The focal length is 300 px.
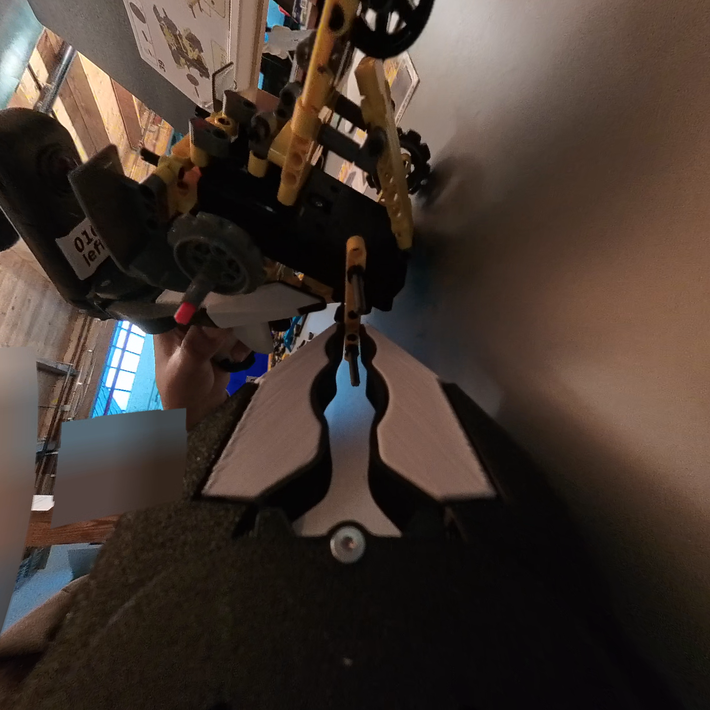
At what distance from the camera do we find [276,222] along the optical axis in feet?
0.452

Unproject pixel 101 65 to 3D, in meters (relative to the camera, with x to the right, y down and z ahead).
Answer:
(-0.354, -0.405, 0.416)

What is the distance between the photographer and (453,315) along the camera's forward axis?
143 mm

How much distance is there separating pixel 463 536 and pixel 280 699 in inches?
1.48

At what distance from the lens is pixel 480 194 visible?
14.0 cm

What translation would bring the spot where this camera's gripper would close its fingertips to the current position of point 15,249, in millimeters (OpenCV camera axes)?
(-4053, -1241, 3402)

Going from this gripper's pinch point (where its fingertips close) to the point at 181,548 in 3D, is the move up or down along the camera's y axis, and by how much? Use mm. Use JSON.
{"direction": "down", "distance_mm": 50}

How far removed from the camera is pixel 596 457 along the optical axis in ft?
0.264

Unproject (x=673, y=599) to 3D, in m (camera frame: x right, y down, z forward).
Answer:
(0.068, 0.052, 0.063)

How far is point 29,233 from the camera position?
0.162m

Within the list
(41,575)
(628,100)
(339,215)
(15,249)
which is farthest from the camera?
(41,575)

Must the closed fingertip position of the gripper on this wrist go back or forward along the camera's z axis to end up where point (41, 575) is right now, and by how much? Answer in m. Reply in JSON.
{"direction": "forward", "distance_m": 3.716}

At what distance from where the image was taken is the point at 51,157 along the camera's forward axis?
0.502ft

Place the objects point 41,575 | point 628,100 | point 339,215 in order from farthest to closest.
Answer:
point 41,575 → point 339,215 → point 628,100

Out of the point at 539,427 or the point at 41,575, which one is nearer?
the point at 539,427

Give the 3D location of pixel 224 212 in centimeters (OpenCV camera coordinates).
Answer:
(-5.9, -6.5, 13.5)

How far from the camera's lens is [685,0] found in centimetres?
8.0

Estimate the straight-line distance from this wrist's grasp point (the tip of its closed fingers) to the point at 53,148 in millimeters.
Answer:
180

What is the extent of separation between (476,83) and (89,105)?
21.936 feet

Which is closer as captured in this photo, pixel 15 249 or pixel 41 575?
pixel 15 249

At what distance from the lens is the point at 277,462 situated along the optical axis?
7.1 cm

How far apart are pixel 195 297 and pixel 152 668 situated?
4.15 inches

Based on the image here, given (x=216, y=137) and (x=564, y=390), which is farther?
(x=216, y=137)

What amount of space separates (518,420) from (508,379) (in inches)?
0.58

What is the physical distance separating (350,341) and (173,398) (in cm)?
16.2

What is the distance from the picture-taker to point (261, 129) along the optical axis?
115 millimetres

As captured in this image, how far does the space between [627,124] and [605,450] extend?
0.095m
